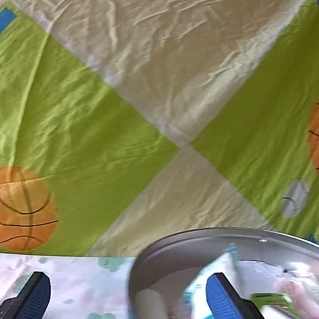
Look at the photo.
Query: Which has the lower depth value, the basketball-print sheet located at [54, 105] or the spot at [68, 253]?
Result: basketball-print sheet located at [54, 105]
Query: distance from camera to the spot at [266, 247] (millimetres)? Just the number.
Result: 317
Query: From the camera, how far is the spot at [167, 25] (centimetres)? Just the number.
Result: 29.9
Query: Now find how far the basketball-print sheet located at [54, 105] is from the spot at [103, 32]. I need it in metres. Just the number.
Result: 0.120
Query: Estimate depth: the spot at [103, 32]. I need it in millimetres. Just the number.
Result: 287
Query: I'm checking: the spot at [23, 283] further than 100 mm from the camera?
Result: yep
